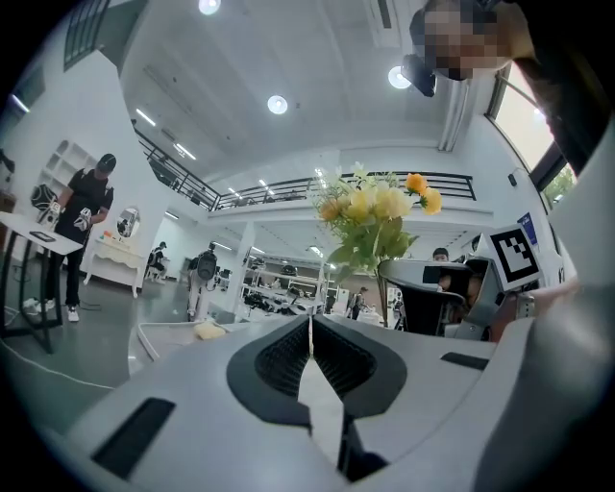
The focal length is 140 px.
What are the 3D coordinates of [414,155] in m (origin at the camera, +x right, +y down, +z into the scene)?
(2.777, -2.367, 2.966)

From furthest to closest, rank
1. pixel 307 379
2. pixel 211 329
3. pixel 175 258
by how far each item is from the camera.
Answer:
pixel 175 258
pixel 211 329
pixel 307 379

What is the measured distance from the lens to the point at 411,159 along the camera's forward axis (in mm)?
2993

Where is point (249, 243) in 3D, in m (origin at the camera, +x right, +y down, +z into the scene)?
(-1.460, -0.030, 3.397)

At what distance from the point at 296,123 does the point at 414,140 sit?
11.617 feet

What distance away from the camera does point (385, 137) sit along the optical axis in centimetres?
314.6

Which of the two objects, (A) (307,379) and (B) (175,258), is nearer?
(A) (307,379)

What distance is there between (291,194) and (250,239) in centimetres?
165.3

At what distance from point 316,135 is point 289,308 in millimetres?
4851

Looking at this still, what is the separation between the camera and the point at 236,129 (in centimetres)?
421.5

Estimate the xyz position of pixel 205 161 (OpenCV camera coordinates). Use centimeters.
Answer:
(-500.8, -400.6, 555.6)

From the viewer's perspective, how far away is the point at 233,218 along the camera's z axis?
3.925m

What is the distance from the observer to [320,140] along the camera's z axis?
389.9 centimetres

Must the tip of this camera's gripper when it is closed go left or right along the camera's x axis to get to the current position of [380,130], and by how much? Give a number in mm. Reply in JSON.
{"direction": "right", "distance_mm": 1966}

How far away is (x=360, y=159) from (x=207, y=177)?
7.447 metres

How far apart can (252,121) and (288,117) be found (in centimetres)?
136.5

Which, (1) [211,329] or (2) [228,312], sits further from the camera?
(2) [228,312]

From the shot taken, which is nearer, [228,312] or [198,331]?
[198,331]

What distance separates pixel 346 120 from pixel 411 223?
11.935 feet

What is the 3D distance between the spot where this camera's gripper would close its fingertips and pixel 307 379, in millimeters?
388

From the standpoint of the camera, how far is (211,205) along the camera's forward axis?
16.166 feet

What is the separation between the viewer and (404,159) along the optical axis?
120.96 inches

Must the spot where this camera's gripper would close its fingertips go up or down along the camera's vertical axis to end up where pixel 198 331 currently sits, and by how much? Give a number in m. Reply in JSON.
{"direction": "down", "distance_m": 0.229}

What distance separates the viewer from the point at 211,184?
6.699 meters

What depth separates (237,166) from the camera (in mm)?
5417

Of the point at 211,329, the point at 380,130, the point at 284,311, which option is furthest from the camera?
the point at 380,130

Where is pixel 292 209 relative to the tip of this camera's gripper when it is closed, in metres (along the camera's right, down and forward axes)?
(-0.374, -0.828, 3.043)
